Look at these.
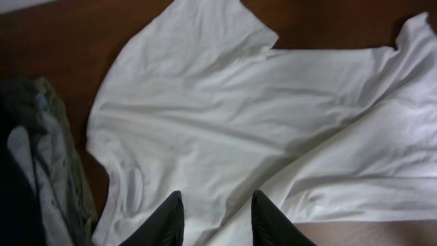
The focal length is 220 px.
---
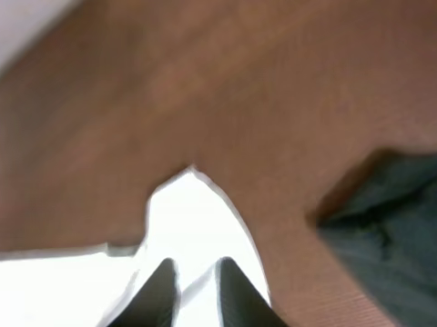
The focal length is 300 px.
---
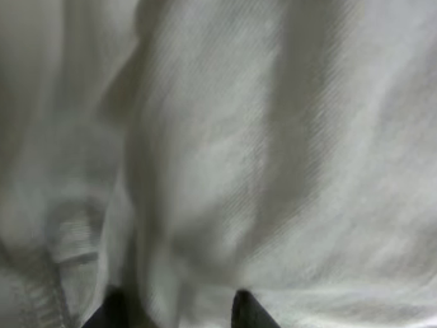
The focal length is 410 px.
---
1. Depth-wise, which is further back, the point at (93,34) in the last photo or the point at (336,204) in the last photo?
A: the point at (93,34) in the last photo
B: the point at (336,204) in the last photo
B: the point at (336,204) in the last photo
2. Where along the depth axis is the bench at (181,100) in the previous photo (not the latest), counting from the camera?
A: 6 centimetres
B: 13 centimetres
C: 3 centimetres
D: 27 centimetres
D: 27 centimetres
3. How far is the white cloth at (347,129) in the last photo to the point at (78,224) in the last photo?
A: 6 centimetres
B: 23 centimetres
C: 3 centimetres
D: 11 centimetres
A: 6 centimetres
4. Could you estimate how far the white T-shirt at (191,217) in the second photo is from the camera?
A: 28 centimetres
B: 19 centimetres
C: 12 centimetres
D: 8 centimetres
A: 28 centimetres
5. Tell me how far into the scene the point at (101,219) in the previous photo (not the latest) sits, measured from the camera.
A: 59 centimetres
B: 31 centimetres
B: 31 centimetres
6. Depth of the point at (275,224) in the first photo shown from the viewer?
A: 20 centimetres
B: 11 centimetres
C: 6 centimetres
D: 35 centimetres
C: 6 centimetres
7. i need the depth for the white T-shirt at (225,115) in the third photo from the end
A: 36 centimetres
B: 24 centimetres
A: 36 centimetres
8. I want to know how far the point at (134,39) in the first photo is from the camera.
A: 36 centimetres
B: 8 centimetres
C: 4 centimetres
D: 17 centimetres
A: 36 centimetres
